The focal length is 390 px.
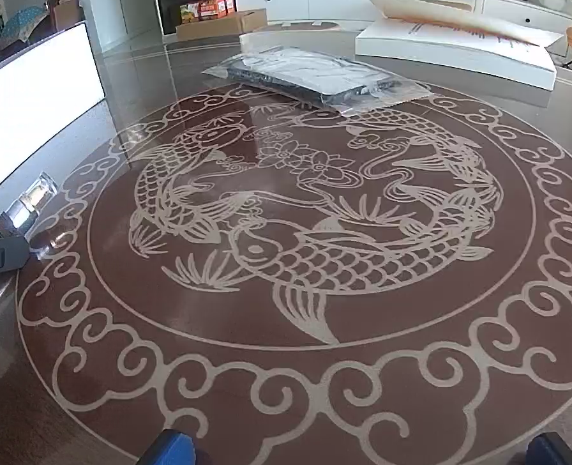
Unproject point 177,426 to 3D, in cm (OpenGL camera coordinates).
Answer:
(-3.8, -6.1, -11.5)

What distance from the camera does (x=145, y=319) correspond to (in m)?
0.152

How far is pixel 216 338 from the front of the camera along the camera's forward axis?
13.9 cm

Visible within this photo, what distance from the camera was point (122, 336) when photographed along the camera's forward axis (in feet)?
0.482

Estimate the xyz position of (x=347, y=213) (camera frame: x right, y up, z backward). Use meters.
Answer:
(0.028, 0.009, -0.182)

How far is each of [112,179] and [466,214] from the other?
21.8 cm

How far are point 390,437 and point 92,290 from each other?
0.146 m

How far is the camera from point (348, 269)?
155mm

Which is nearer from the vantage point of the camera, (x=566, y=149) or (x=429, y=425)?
(x=429, y=425)

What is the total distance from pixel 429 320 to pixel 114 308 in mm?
131

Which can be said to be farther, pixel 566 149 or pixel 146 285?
pixel 566 149

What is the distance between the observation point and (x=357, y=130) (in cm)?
24.6

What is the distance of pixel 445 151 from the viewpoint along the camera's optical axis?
218 mm

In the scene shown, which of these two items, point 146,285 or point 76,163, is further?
point 76,163

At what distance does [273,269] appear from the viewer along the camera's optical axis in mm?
161

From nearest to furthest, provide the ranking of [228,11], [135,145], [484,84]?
[135,145], [484,84], [228,11]

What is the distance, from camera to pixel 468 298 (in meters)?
0.136

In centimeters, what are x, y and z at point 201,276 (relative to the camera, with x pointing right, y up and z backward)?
(-3.6, -1.7, -16.5)

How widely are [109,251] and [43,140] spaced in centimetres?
25.4

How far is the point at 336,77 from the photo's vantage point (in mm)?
297

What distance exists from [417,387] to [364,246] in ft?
0.221

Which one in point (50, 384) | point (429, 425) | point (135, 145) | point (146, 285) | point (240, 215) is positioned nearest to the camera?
point (429, 425)

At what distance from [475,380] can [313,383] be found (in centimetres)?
5.4
